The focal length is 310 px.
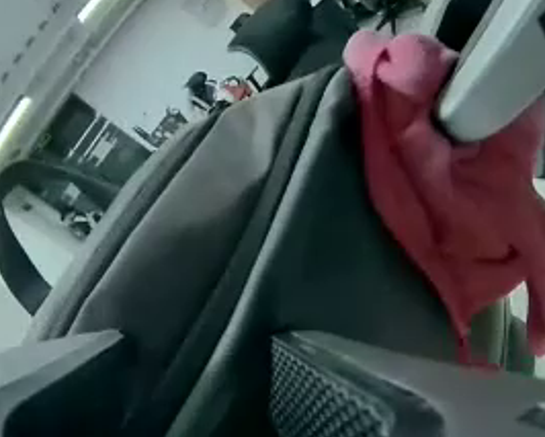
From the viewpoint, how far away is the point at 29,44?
2.40m

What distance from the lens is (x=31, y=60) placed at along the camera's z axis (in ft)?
8.09

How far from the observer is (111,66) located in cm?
389.3

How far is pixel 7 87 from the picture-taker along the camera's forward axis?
242.4 centimetres

